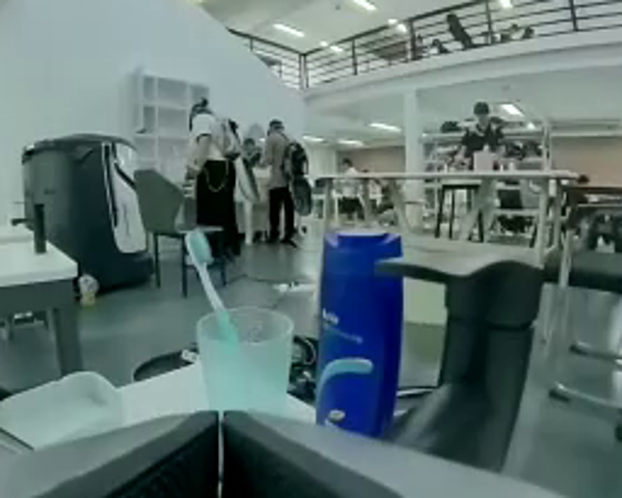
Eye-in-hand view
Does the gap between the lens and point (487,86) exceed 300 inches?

no

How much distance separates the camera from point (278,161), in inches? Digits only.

150.9

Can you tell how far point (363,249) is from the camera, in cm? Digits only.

19.7

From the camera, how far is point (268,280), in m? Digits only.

2.581

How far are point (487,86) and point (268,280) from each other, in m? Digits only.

4.628

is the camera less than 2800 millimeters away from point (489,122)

no

